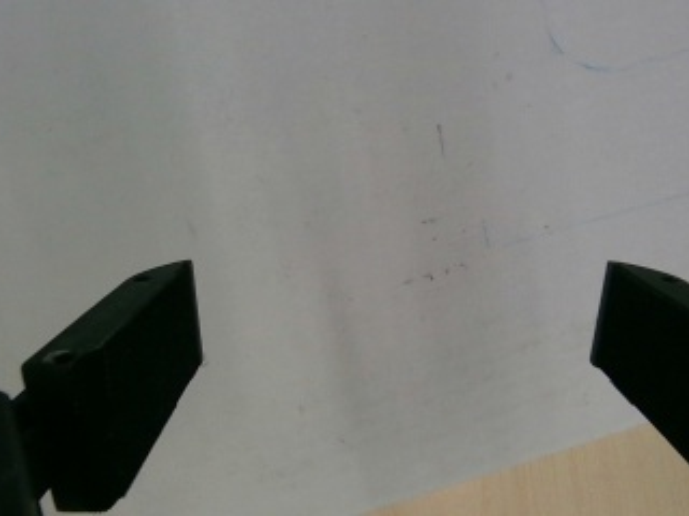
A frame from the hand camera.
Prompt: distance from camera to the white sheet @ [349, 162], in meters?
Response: 0.220 m.

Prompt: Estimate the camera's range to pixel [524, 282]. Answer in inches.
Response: 9.4 in.

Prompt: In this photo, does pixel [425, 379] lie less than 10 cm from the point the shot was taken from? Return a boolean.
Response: False

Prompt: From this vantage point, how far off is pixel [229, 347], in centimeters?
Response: 22.5 cm.

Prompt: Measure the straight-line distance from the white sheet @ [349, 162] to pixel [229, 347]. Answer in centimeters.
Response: 10.5 cm.

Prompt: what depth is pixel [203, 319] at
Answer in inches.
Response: 8.7 in.

